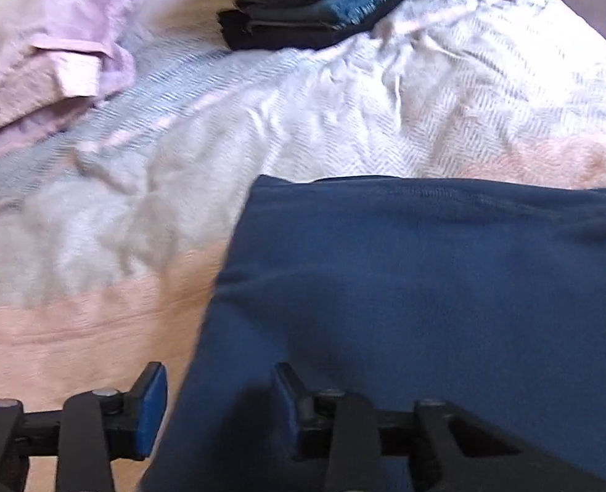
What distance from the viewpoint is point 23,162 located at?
0.662m

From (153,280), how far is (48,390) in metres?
0.122

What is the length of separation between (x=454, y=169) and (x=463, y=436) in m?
0.223

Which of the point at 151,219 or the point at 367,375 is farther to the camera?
the point at 151,219

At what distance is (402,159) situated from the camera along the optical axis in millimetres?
306

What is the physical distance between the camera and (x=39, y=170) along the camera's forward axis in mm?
605

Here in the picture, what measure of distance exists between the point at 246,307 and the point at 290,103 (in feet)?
0.915

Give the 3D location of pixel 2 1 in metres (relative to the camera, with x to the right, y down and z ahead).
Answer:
(-0.914, -0.810, 1.076)

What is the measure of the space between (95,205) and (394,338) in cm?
40.4

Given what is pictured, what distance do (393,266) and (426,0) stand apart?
0.415 meters

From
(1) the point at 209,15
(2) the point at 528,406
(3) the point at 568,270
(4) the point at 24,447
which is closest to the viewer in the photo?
(4) the point at 24,447

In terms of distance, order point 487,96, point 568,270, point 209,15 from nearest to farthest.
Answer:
point 568,270 < point 487,96 < point 209,15

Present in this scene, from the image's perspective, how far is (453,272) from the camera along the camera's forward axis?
170 millimetres

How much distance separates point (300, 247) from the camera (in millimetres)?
191

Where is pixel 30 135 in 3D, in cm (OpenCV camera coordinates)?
(-47.4, -20.4, 69.4)

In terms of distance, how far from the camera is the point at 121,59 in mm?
660

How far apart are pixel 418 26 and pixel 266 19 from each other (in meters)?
0.231

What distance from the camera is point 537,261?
16.4 cm

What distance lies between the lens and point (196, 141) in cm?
43.6

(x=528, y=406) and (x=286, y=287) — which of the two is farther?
(x=286, y=287)

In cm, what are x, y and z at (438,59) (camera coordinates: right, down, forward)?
(12.4, -16.3, 37.0)

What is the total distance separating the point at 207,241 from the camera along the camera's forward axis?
33.0 cm

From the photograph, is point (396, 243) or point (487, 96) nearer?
point (396, 243)
